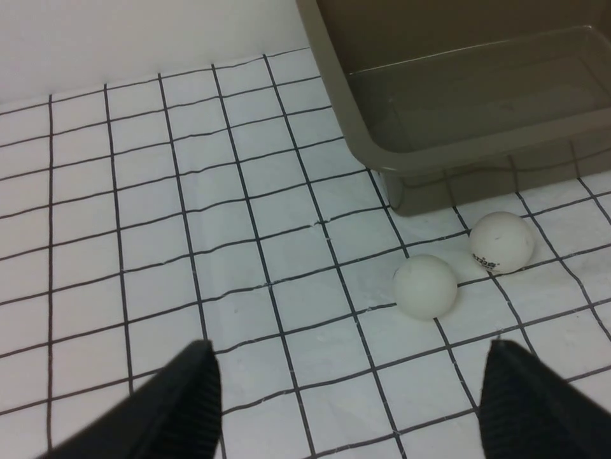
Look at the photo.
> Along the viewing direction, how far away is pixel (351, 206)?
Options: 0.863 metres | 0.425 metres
0.425 metres
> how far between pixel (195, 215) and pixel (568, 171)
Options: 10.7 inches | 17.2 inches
10.7 inches
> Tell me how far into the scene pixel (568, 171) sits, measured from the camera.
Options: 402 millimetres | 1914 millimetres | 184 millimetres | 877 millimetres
402 millimetres
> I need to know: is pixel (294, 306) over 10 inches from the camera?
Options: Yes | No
Yes
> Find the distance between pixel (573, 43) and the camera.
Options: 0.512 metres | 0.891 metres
0.512 metres
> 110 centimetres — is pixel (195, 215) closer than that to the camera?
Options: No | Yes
Yes
